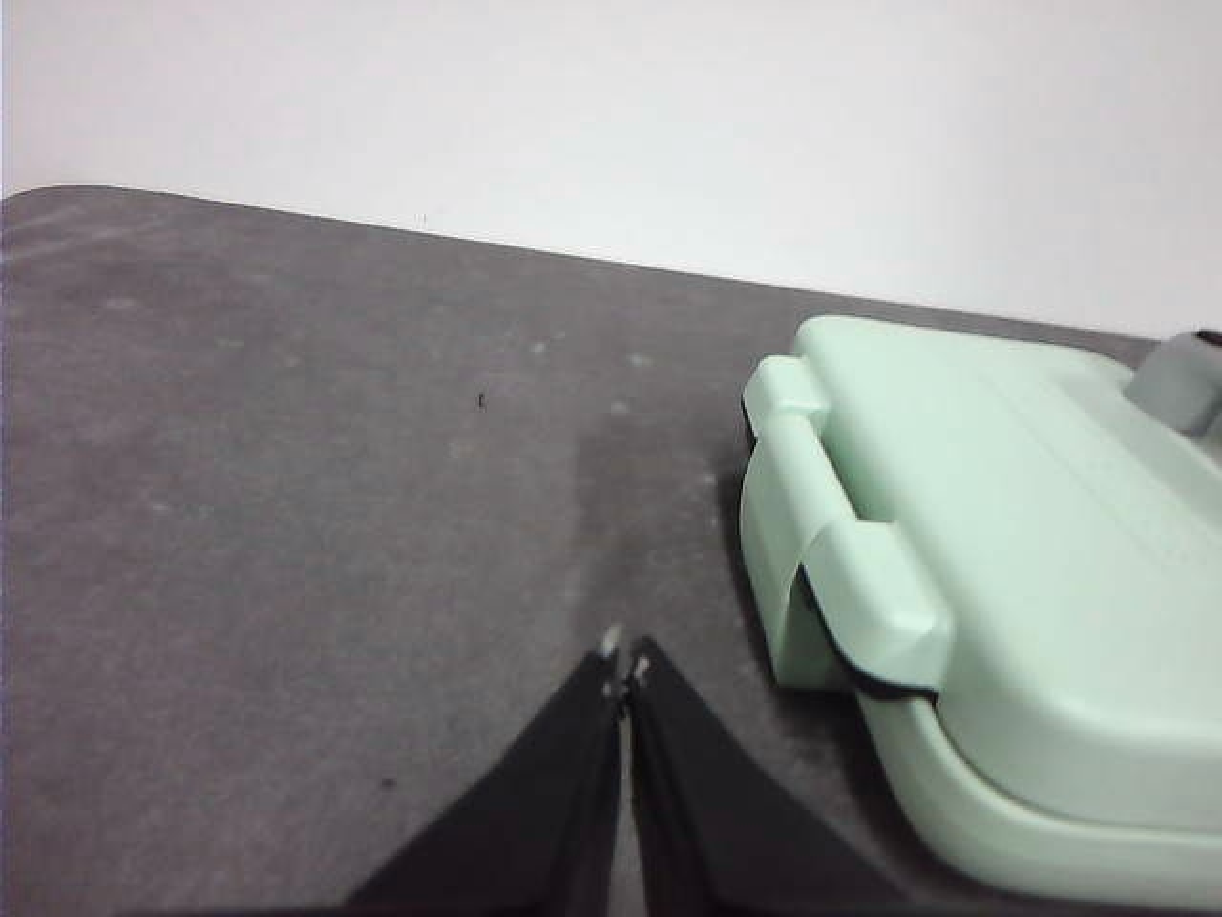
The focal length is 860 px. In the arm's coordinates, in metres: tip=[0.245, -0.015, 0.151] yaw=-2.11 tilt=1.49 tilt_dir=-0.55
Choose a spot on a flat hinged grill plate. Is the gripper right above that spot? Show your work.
Flat hinged grill plate: pixel (1012, 554)
Going straight down, the gripper lands: below the image
Gap right in the image: about 0.114 m
Gap up in the image: about 0.113 m
Image right, in the arm's axes = (cos(yaw), sin(yaw)) = (cos(-2.11), sin(-2.11)) = (-0.513, -0.858)
Image up, in the arm's axes = (-sin(yaw), cos(yaw)) = (0.858, -0.513)
Move = gap right * image right + gap up * image up = 0.114 * (-0.513, -0.858) + 0.113 * (0.858, -0.513) = (0.038, -0.156) m
Goal = tip + move = (0.245, -0.015) + (0.038, -0.156) = (0.283, -0.171) m
Distance to move = sqrt(0.038^2 + (-0.156)^2) = 0.161 m
Lined up (within 0.02 m)? 0.161 >= 0.02, so no
